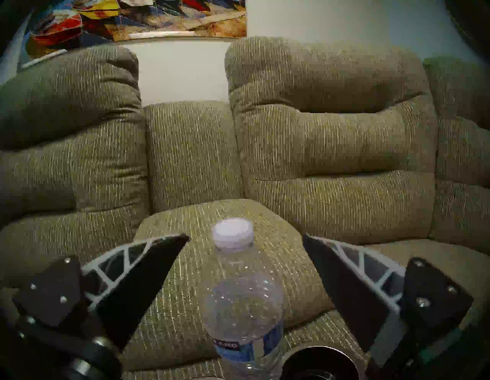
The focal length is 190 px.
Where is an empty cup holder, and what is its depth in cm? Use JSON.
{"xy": [318, 363], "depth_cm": 18.6}
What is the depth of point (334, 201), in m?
0.52
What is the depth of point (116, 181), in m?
0.43
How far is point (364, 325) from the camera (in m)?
0.06
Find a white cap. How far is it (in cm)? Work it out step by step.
Pixel: (233, 233)
Edge pixels: (211, 236), (253, 232)
Span in the image = √((253 - 211)² + (236 - 232)²) = 42 px
True span ≈ 2.8 cm
Distance from the camera = focal length · true span / span in the image = 190 · 2.8 / 42 = 12.7 cm
